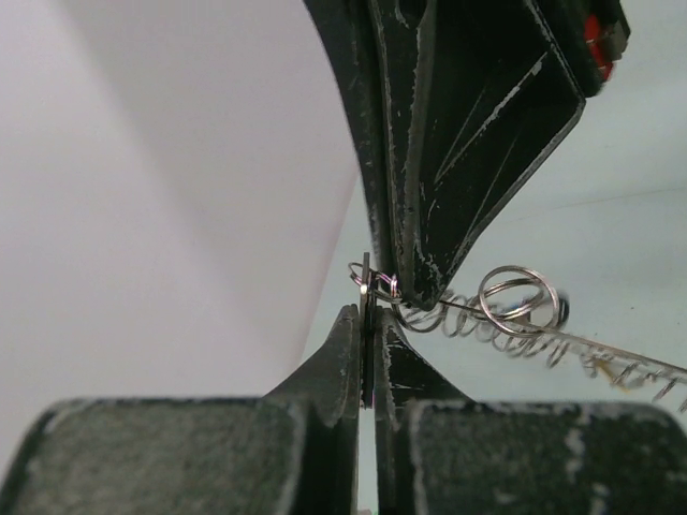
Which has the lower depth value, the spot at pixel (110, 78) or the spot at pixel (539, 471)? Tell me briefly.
The spot at pixel (539, 471) is the nearer one.
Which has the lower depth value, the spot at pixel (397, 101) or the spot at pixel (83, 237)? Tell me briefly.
The spot at pixel (397, 101) is the nearer one.
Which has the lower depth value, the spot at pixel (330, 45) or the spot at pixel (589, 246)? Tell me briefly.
The spot at pixel (330, 45) is the nearer one.
